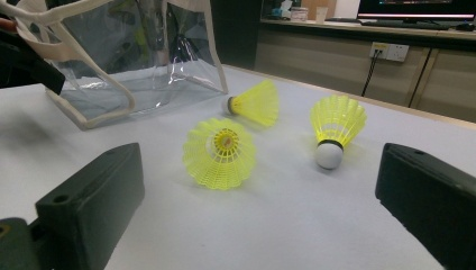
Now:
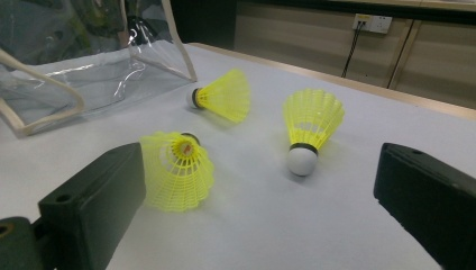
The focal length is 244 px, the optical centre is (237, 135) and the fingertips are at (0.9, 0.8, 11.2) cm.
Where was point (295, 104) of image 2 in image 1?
[322, 108]
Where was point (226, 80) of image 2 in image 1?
[258, 89]
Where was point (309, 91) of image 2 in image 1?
[334, 97]
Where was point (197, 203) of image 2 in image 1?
[239, 182]
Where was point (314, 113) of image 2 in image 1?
[340, 115]
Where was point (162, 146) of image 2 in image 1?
[209, 136]
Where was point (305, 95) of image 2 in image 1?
[332, 100]
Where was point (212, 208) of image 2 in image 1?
[251, 189]
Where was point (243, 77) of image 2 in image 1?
[273, 87]
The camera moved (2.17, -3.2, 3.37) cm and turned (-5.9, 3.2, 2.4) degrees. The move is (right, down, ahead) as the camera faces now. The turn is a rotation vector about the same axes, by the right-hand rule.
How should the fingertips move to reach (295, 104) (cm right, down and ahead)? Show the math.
Match in image 1: (322, 108)
Lens distortion: small
Without the rotation = (322, 108) rotated by (5.9, -3.2, -2.4) degrees = (307, 80)
Parallax in y = 80 - 104 = -24 px
Pixels from centre = 80 - 135 = -55 px
Depth = (focal length * move down - pixels from centre * move ahead) / parallax = (244 * (-3.2) - (-55) * 3.37) / (-24) = (-780.8 - (-185.35)) / (-24) = -595.45 / (-24) = 24.8 cm
Right of the camera = (x - centre x) * depth / focal length = (295 - 237) * 24.8 / 244 = 5.9 cm
Down from the camera = (y - centre y) * depth / focal length = (104 - 135) * 24.8 / 244 = -3.2 cm
From the fingertips = (right, down, depth) - fingertips = (5.9, -3.2, 24.8) - (0.9, 0.8, 11.2) = (5.0, -4.0, 13.6) cm
Would the fingertips close on that exact spot? no
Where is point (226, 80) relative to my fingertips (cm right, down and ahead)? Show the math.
Match in image 1: (258, 89)
Lens distortion: small
Without the rotation = (258, 89) rotated by (5.9, -3.2, -2.4) degrees = (242, 62)
Parallax in y = 62 - 80 = -18 px
Pixels from centre = 62 - 135 = -73 px
Depth = (focal length * move down - pixels from centre * move ahead) / parallax = (244 * (-3.2) - (-73) * 3.37) / (-18) = (-780.8 - (-246.01)) / (-18) = -534.79 / (-18) = 29.7 cm
Right of the camera = (x - centre x) * depth / focal length = (226 - 237) * 29.7 / 244 = -1.3 cm
Down from the camera = (y - centre y) * depth / focal length = (80 - 135) * 29.7 / 244 = -6.7 cm
From the fingertips = (right, down, depth) - fingertips = (-1.3, -6.7, 29.7) - (0.9, 0.8, 11.2) = (-2.2, -7.5, 18.5) cm
Would the fingertips close on that exact spot? no
